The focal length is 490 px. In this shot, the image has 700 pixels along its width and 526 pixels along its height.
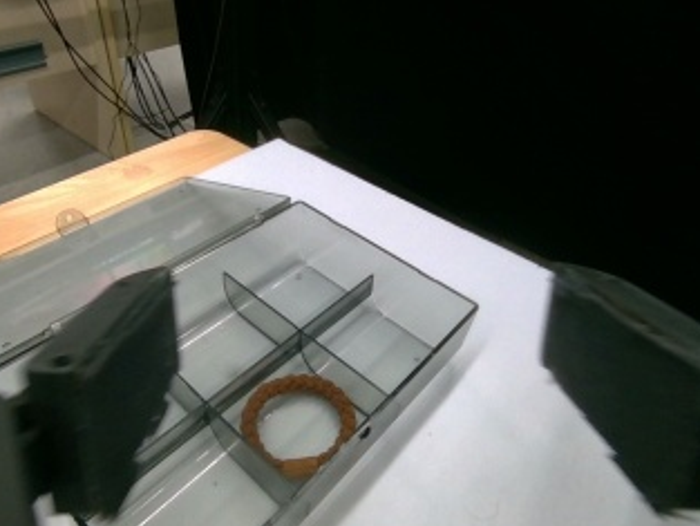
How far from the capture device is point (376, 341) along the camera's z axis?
26.8cm

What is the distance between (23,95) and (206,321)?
6.678 ft

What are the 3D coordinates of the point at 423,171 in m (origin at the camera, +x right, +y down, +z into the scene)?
(0.140, -0.177, 0.950)

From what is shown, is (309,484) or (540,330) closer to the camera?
(309,484)

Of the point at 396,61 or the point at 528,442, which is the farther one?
the point at 396,61

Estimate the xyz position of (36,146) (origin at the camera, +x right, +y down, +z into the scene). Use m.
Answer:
(-1.020, -0.380, 1.489)

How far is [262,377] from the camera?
230mm

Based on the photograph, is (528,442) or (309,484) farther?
(528,442)

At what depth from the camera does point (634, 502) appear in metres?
0.219

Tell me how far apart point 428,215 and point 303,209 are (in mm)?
119

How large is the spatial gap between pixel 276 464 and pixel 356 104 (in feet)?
3.009

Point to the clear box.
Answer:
(419, 292)

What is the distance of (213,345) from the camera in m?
0.251

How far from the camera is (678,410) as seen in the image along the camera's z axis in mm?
69

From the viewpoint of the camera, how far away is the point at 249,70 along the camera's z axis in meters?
1.220

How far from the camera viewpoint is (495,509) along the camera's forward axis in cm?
20.9

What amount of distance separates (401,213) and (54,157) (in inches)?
58.65

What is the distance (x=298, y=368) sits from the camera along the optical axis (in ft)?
0.789
